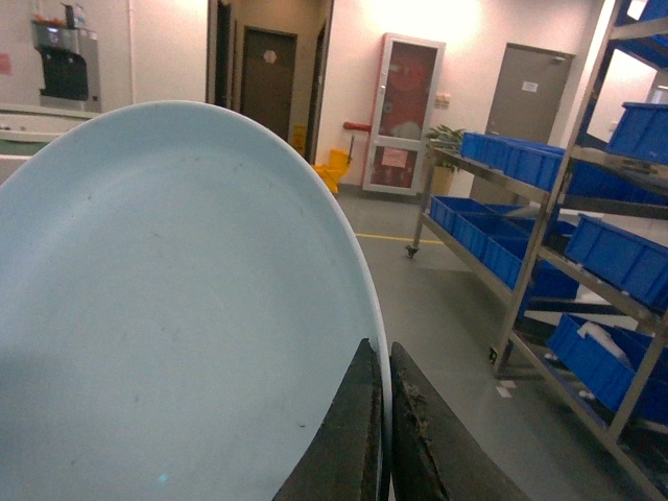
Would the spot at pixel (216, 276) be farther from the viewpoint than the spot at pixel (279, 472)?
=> yes
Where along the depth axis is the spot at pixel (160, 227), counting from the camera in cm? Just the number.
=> 14.4
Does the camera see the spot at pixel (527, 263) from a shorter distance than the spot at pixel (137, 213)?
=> no
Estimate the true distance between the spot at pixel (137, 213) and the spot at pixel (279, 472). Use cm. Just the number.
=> 9.9
